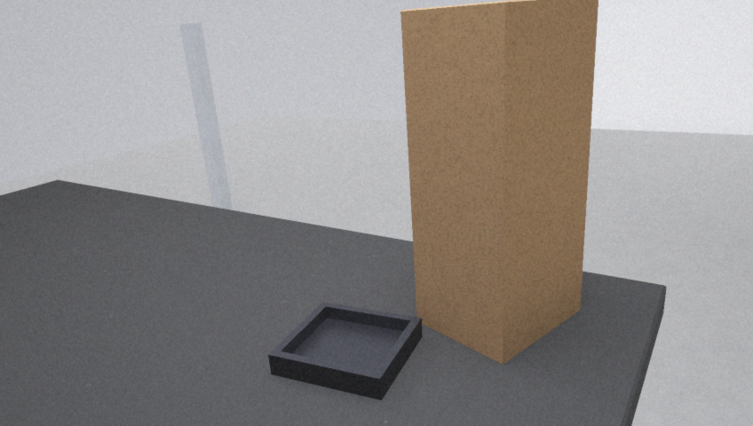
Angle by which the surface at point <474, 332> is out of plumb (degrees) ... 0
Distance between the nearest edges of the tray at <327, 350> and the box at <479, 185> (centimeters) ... 1.2
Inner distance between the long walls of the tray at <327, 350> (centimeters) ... 6.5
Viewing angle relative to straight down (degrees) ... 71
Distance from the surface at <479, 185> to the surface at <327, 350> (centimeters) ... 16.3
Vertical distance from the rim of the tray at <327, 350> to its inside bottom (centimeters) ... 1.0
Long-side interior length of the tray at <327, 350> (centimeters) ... 7.3
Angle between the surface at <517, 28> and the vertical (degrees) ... 0
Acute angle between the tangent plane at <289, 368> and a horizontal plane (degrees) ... 90
